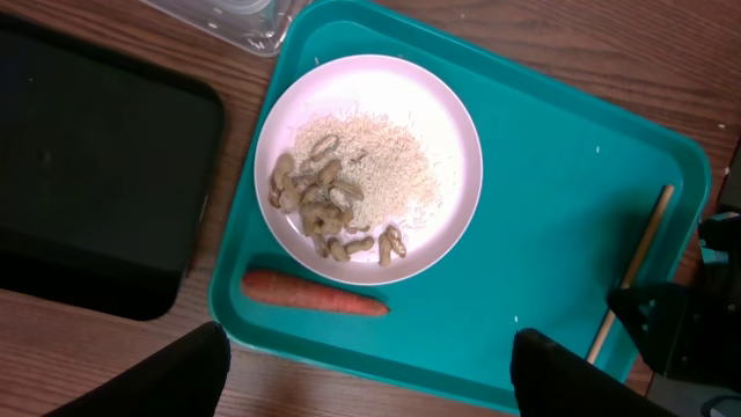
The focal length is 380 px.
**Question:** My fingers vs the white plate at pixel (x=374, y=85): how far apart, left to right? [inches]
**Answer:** Looks like 0.1 inches to the right.

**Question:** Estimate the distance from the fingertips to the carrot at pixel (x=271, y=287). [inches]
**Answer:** Close to 8.9 inches.

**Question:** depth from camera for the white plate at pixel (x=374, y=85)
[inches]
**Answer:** Maybe 12.1 inches.

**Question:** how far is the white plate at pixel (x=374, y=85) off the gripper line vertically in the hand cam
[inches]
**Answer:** Estimate: 1.1 inches up.

